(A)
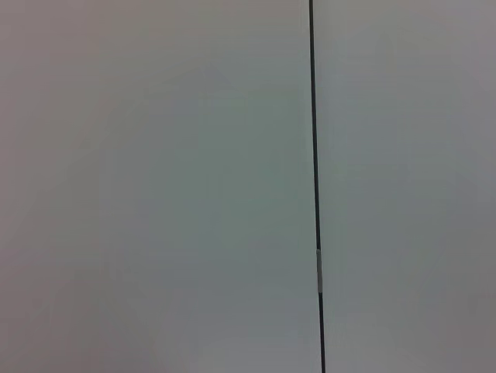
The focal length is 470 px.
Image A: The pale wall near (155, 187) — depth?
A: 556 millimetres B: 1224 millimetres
A
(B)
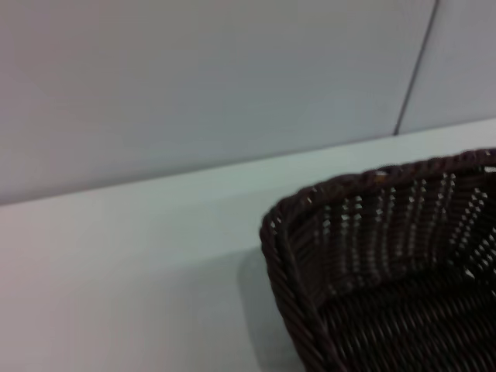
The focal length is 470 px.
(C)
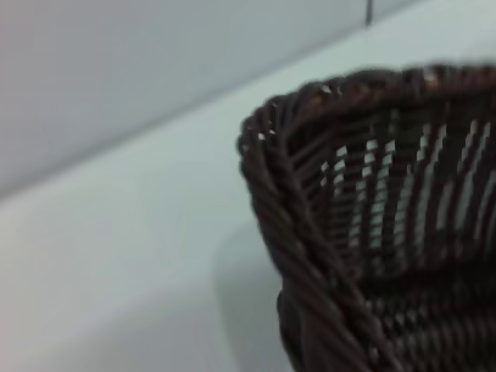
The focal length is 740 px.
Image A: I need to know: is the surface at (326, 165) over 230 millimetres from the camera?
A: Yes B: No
A
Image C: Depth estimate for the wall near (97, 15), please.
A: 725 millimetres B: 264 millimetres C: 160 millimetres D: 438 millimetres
D
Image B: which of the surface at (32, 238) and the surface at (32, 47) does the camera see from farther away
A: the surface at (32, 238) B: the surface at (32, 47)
A
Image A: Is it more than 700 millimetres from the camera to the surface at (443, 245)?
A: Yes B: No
B
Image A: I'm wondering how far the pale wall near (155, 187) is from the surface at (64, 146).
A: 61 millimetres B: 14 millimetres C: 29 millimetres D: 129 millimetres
D
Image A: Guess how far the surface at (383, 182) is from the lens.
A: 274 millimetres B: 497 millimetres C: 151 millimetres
B
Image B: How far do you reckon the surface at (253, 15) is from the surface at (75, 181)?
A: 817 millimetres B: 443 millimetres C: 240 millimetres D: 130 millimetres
C
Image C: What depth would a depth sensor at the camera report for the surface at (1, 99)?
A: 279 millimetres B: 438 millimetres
B
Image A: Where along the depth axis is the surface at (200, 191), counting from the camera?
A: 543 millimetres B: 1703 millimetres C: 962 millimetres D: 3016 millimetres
A
